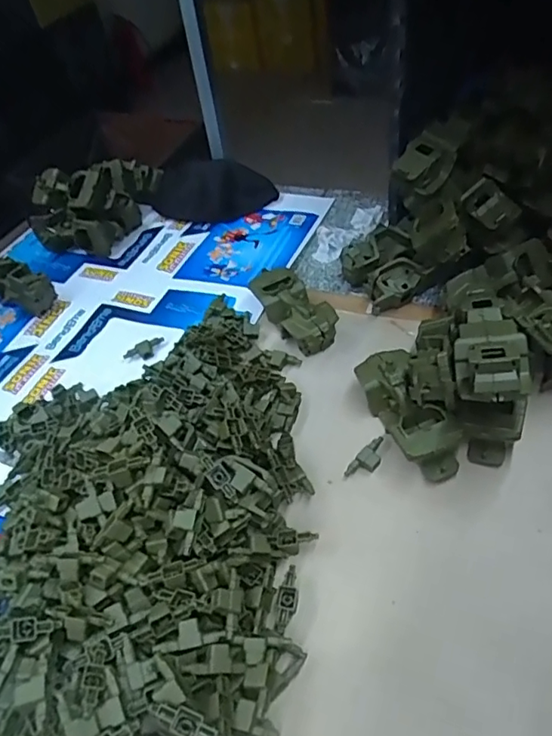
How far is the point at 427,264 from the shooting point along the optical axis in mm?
806

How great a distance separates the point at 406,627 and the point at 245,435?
0.887 ft

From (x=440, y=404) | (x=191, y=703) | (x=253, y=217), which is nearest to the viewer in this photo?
(x=191, y=703)

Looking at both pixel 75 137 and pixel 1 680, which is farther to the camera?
pixel 75 137

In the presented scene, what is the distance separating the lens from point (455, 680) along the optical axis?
544 mm

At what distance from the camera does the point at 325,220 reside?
3.269 feet

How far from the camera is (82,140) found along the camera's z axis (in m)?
1.45

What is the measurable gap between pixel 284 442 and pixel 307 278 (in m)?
0.35

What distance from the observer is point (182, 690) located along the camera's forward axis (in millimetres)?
475

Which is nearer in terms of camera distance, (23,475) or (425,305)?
(23,475)

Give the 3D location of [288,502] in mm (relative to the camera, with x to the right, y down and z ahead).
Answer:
(14, 156, 641)

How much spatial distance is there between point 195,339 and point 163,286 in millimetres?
190

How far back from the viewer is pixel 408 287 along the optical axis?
811 millimetres

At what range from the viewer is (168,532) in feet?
1.94

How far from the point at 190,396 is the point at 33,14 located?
1.51 meters

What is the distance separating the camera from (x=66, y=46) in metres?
1.66

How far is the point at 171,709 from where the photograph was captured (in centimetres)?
46.8

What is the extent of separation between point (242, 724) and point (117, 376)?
498 millimetres

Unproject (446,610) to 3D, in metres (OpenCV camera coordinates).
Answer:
(0.177, 0.252, 0.567)

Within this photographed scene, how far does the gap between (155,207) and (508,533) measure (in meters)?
0.84

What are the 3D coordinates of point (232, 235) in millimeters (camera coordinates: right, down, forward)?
(-80, -243, 1016)

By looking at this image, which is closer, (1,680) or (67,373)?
(1,680)

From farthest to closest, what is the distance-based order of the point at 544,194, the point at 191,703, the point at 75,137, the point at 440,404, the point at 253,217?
the point at 75,137 > the point at 253,217 > the point at 544,194 > the point at 440,404 > the point at 191,703
